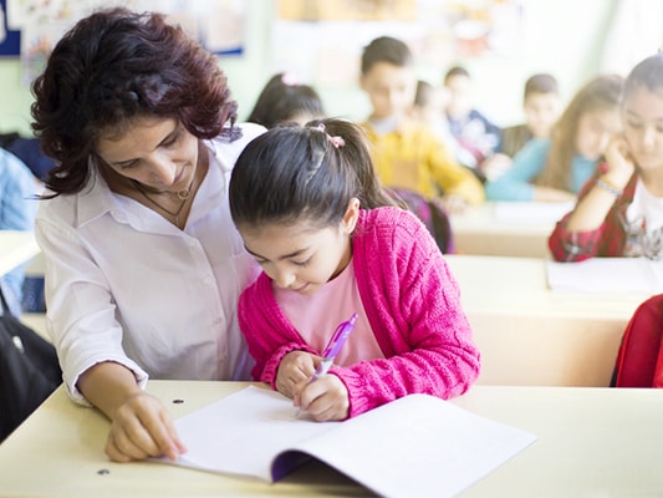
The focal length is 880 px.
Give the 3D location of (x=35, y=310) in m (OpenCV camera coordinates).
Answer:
(-1.18, 0.25, 3.50)

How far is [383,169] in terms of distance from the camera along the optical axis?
3.22 meters

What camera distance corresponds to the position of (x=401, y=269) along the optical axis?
1.19m

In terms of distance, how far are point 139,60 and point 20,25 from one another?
3555mm

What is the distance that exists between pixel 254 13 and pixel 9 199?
1871 millimetres

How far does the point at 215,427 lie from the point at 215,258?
13.5 inches

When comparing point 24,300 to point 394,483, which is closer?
point 394,483

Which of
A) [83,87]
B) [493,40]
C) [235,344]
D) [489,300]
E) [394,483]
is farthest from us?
[493,40]

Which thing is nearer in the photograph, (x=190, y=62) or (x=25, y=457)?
(x=25, y=457)

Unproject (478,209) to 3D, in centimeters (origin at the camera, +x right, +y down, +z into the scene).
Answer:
(50, -13, 304)

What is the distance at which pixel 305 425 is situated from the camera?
1051 mm

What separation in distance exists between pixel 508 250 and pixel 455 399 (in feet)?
4.88

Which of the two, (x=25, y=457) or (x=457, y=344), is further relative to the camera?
(x=457, y=344)

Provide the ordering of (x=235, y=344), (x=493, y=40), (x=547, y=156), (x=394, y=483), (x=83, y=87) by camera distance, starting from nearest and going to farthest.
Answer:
(x=394, y=483) < (x=83, y=87) < (x=235, y=344) < (x=547, y=156) < (x=493, y=40)

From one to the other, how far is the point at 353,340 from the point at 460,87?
3.03 metres

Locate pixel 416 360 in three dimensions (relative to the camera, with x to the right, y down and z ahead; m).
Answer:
(0.11, 0.14, 1.14)

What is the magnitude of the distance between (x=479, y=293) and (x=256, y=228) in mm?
691

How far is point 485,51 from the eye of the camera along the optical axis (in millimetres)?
4116

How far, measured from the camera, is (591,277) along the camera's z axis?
1841mm

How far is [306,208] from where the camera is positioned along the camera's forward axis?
1.13m

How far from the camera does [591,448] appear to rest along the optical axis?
1.01m

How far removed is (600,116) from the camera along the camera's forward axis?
99.7 inches

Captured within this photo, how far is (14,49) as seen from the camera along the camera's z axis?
14.2 feet
